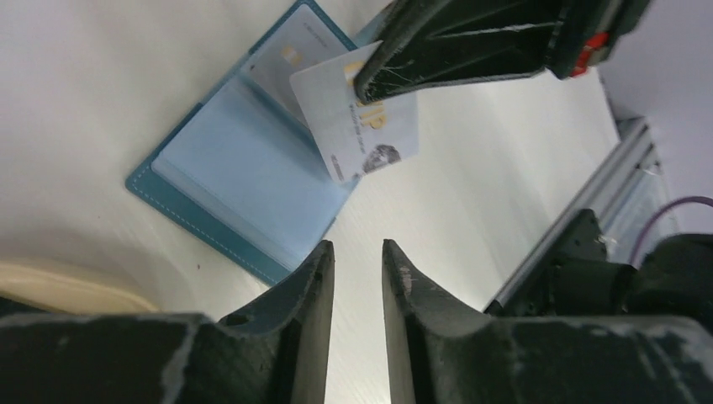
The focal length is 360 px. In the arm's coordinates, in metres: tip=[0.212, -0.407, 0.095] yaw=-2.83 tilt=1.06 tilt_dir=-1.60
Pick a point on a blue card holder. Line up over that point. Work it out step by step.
Blue card holder: pixel (182, 206)
Spot straight below the gripper: (293, 244)
Gap right in the picture ≈ -0.059 m
Gap up in the picture ≈ 0.020 m
Picture right, in the arm's axes = (cos(yaw), sin(yaw)) = (cos(-2.83), sin(-2.83)) = (-0.952, -0.307)
Picture up, in the arm's axes = (-sin(yaw), cos(yaw)) = (0.307, -0.952)
Move = gap right × picture right + gap up × picture up = -0.059 × (-0.952, -0.307) + 0.020 × (0.307, -0.952) = (0.062, -0.001) m
New position = tip + move = (0.212, -0.407) + (0.062, -0.001) = (0.274, -0.408) m
Length of the move = √(0.062² + (-0.001)²) = 0.062 m
Already lined up (within 0.02 m)? 0.062 ≥ 0.02, so no
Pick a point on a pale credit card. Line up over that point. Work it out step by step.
Pale credit card: pixel (365, 135)
Spot straight below the gripper: (293, 244)
Gap right in the picture ≈ 0.020 m
Gap up in the picture ≈ 0.056 m
Picture right, in the arm's axes = (cos(yaw), sin(yaw)) = (cos(-2.83), sin(-2.83)) = (-0.952, -0.307)
Picture up, in the arm's axes = (-sin(yaw), cos(yaw)) = (0.307, -0.952)
Move = gap right × picture right + gap up × picture up = 0.020 × (-0.952, -0.307) + 0.056 × (0.307, -0.952) = (-0.002, -0.059) m
New position = tip + move = (0.212, -0.407) + (-0.002, -0.059) = (0.210, -0.466) m
Length of the move = √((-0.002)² + (-0.059)²) = 0.059 m
Already lined up (within 0.02 m)? 0.059 ≥ 0.02, so no
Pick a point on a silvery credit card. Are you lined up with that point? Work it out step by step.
Silvery credit card: pixel (303, 44)
Spot straight below the gripper: (293, 244)
Gap right in the picture ≈ 0.001 m
Gap up in the picture ≈ 0.118 m
Picture right, in the arm's axes = (cos(yaw), sin(yaw)) = (cos(-2.83), sin(-2.83)) = (-0.952, -0.307)
Picture up, in the arm's axes = (-sin(yaw), cos(yaw)) = (0.307, -0.952)
Move = gap right × picture right + gap up × picture up = 0.001 × (-0.952, -0.307) + 0.118 × (0.307, -0.952) = (0.035, -0.113) m
New position = tip + move = (0.212, -0.407) + (0.035, -0.113) = (0.247, -0.520) m
Length of the move = √(0.035² + (-0.113)²) = 0.118 m
Lined up (within 0.02 m)? 0.118 ≥ 0.02, so no
